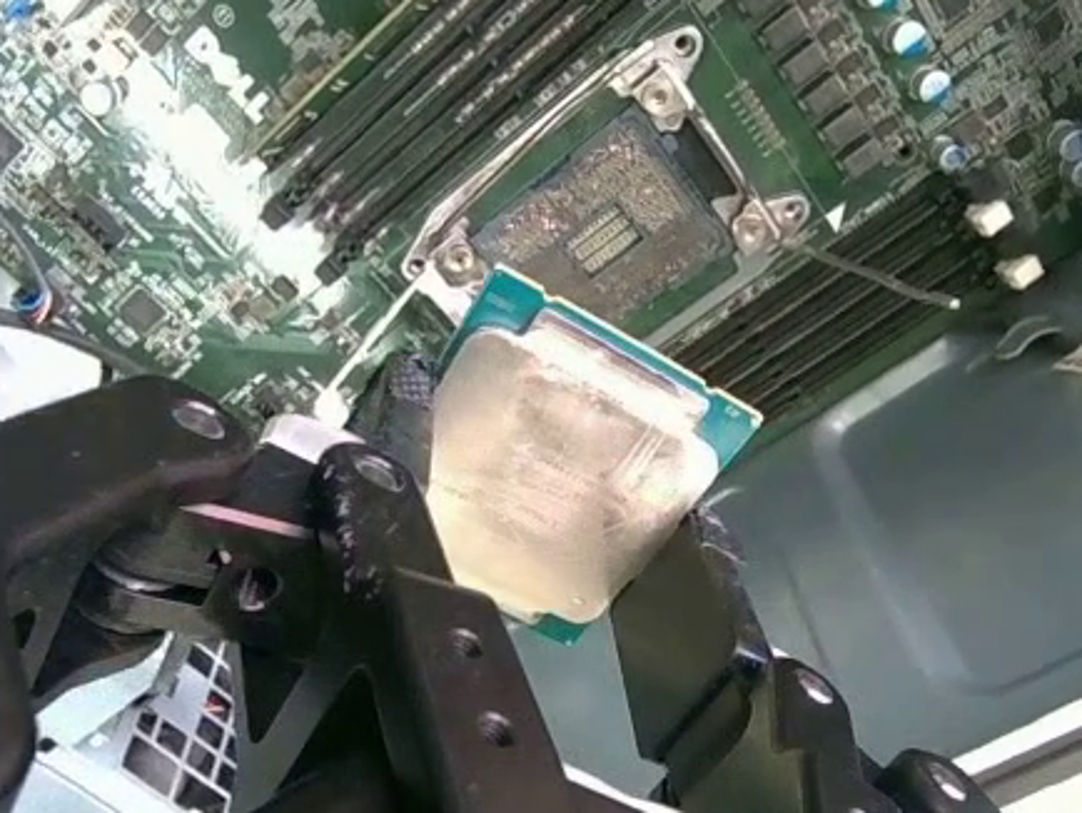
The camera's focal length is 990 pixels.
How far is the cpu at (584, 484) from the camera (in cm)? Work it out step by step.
True span ≈ 4.2 cm
Edges: (433, 394), (669, 534)
Span in pixels = √((669 - 433)² + (534 - 394)²) = 274 px
Distance from the camera = focal length × true span / span in pixels = 990 × 4.2 / 274 = 15.2 cm
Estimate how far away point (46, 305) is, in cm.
28.3
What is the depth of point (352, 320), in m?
0.303
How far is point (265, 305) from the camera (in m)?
0.299
